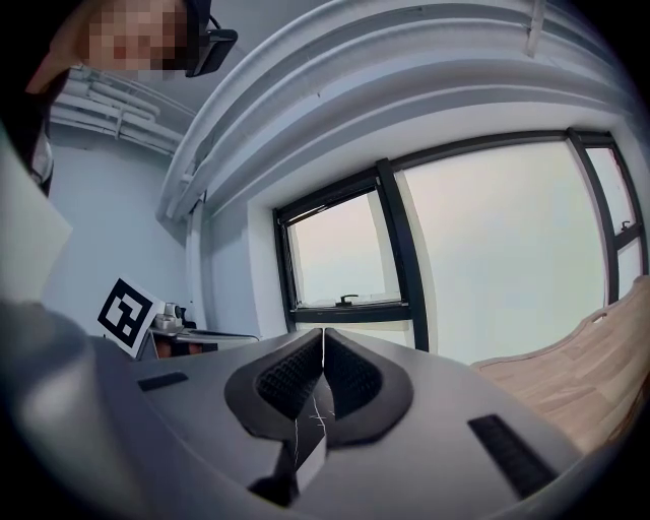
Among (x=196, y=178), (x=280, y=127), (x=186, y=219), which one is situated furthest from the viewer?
(x=186, y=219)

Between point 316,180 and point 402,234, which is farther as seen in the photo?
point 316,180

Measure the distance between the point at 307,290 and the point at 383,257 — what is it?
2.072 feet

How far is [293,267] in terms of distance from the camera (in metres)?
1.233

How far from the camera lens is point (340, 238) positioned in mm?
1060

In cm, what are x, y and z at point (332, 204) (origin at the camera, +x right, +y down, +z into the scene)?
(4.6, -36.2, 102.5)

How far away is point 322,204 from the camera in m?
1.060

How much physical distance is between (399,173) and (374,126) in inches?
14.19

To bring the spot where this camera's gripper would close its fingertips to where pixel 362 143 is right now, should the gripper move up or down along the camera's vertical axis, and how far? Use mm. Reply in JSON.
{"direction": "up", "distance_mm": 643}

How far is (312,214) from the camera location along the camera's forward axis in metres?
1.119

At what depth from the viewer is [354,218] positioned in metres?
1.010

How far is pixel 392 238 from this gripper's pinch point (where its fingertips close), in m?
0.836

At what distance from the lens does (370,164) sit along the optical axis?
86.9 centimetres

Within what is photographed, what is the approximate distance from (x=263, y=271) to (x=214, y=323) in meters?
0.927

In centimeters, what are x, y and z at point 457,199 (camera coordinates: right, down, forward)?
(75.7, -33.2, 69.4)

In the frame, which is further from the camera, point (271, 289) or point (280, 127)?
point (271, 289)

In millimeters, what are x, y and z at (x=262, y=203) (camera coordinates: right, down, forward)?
(-505, -428, 1139)

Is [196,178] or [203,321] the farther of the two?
[203,321]

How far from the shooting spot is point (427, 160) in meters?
0.759

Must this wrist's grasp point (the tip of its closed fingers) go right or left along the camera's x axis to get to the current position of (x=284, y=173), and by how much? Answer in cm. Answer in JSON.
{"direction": "left", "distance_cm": 25.1}

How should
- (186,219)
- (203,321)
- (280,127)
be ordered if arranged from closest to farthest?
(280,127) < (203,321) < (186,219)

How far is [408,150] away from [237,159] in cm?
113.1

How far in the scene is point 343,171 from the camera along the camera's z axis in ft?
2.996

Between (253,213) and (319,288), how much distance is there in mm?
759

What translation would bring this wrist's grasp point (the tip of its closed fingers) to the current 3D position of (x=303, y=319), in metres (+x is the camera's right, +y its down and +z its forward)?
(-0.168, 0.428, 1.026)

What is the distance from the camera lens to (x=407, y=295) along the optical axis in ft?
2.475

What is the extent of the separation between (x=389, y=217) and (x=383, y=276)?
357 mm
